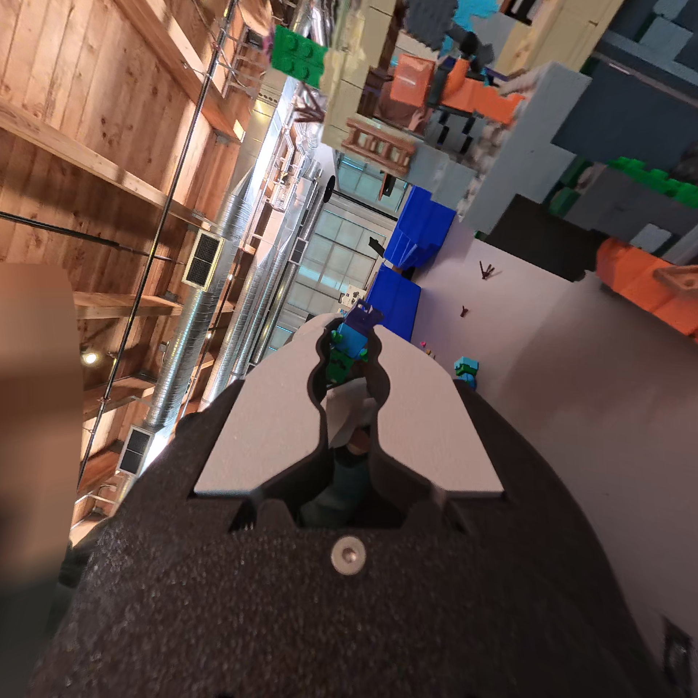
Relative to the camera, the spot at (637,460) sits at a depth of 0.111 meters.
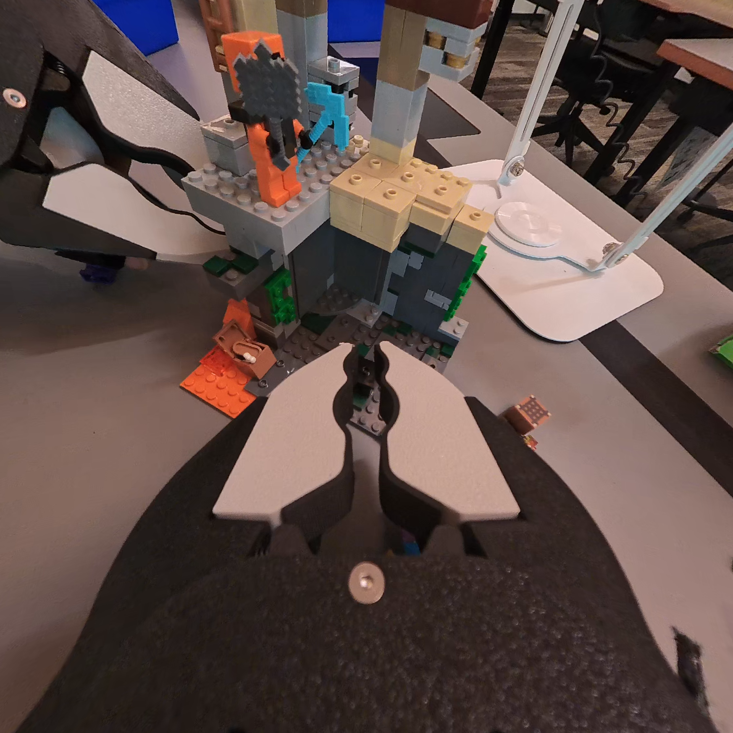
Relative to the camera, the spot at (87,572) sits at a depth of 0.131 meters.
